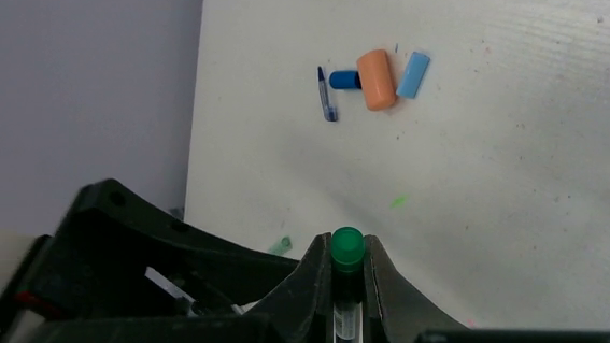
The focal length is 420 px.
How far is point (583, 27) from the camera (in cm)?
20.9
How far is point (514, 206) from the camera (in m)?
0.24
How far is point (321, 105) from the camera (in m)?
0.37
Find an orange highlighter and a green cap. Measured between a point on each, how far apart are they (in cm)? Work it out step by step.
Orange highlighter: at (373, 67), depth ≈ 29.8 cm
Green cap: at (348, 239), depth ≈ 11.9 cm
Gap in the image plane ≈ 9.0 cm
Depth gap = 29.8 − 11.9 = 17.9 cm
Straight-line distance = √(gap in the image plane² + depth gap²) = √(9.0² + 17.9²) = 20.0 cm
